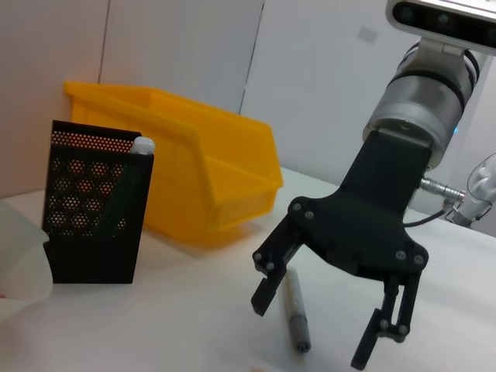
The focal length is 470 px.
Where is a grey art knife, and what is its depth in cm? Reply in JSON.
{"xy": [294, 312], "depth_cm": 37.2}
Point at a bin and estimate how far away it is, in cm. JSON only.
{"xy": [194, 171], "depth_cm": 44.0}
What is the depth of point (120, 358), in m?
0.299
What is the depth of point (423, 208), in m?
0.852
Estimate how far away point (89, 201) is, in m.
0.346
